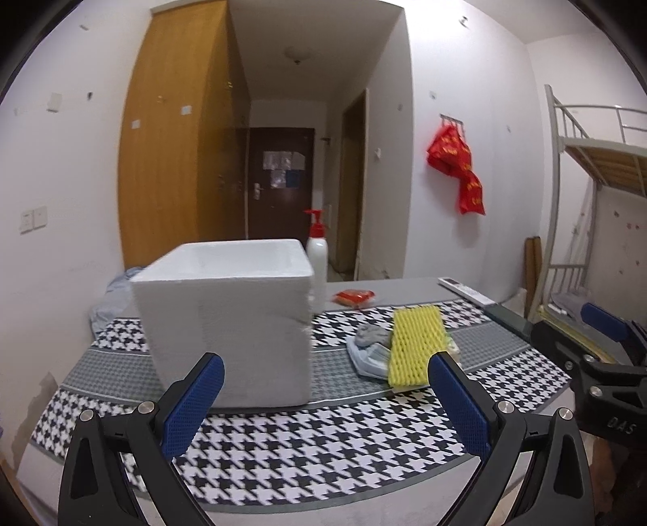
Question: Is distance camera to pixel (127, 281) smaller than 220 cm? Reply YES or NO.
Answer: YES

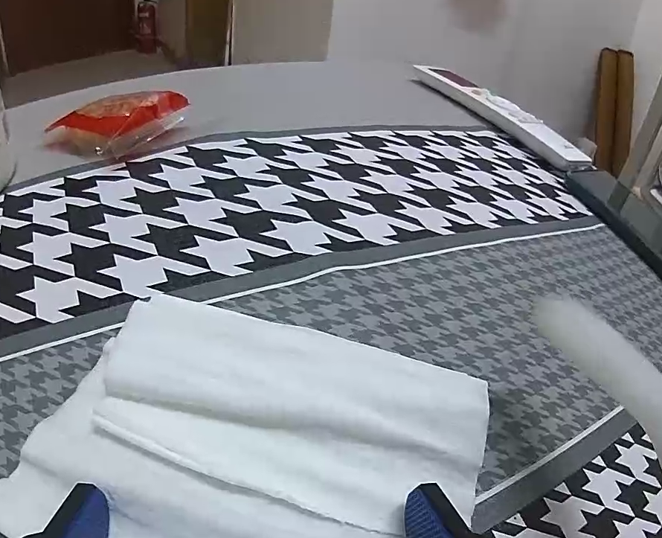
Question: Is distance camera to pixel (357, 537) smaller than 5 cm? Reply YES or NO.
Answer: NO

